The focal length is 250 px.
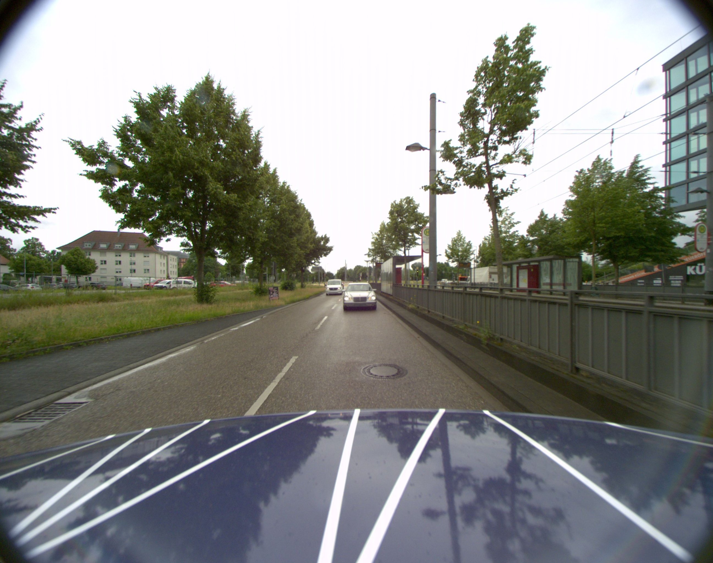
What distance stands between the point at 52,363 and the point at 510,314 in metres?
8.99

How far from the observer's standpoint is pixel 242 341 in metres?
7.32

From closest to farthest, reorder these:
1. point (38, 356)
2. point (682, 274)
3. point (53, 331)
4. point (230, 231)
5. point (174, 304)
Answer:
point (38, 356) → point (53, 331) → point (174, 304) → point (230, 231) → point (682, 274)

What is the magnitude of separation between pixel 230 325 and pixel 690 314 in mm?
16702

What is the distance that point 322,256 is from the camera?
44057mm

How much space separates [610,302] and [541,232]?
2514 cm

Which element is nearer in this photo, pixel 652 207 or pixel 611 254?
pixel 652 207

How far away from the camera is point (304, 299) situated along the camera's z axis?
2156 cm

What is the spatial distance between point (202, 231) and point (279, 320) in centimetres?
817

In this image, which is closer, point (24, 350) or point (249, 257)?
point (24, 350)

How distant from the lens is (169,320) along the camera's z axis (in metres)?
9.05

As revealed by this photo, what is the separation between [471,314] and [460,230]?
108 ft

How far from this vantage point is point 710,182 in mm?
10086

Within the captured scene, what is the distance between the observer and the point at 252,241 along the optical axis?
18.3m

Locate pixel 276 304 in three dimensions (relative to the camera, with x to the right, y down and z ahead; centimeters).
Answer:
(-527, 130, 1628)

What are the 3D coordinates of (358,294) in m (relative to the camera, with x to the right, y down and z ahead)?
(0.00, 0.56, 14.10)

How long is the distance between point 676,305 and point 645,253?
17.0 metres

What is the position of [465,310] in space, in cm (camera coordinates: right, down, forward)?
(239, 58, 558)

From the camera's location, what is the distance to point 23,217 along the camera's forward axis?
6.26 metres

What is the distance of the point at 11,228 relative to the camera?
22.0 ft

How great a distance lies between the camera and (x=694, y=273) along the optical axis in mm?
29155

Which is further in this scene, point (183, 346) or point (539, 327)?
point (183, 346)

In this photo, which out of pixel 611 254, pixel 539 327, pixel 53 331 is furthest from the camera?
pixel 611 254
